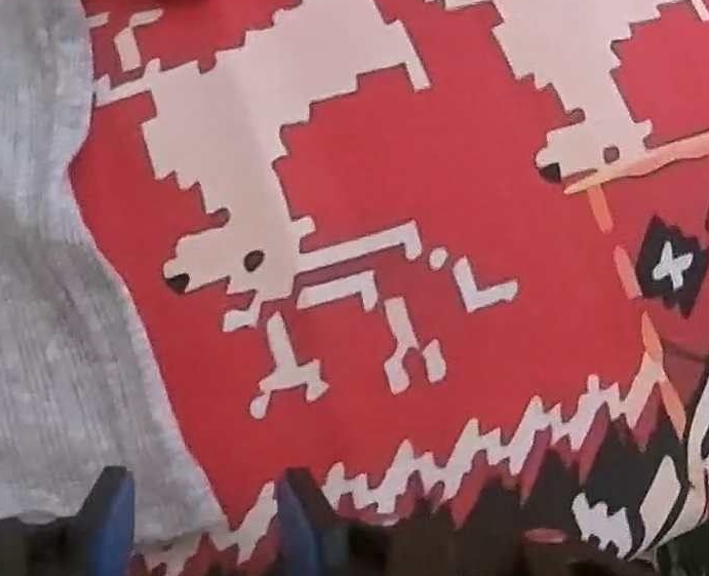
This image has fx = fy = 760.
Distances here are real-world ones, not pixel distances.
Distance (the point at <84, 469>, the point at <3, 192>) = 0.089 m
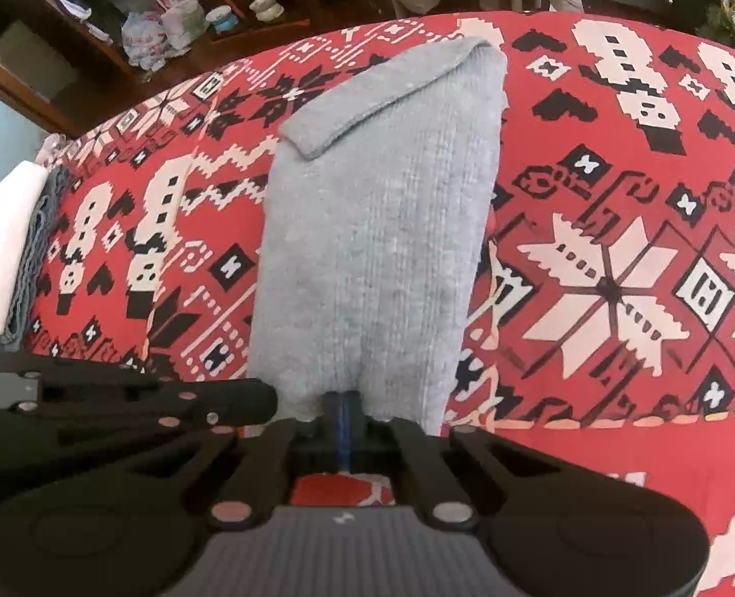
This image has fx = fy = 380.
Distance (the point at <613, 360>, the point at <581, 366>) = 0.018 m
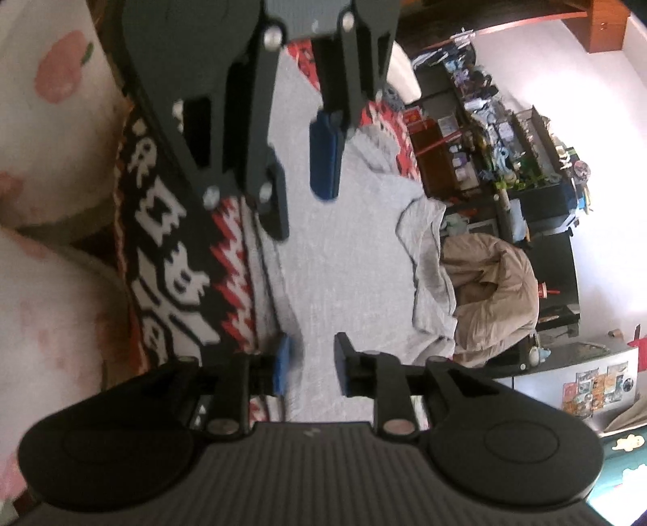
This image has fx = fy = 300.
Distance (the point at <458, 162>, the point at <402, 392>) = 2.031 m
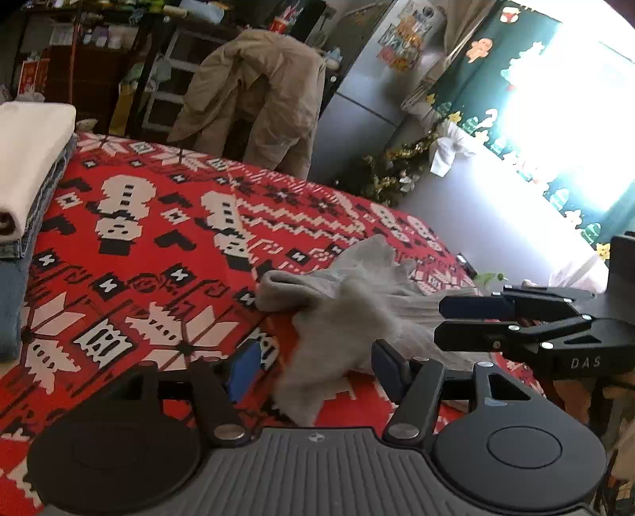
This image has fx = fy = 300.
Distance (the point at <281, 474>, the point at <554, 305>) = 0.211 m
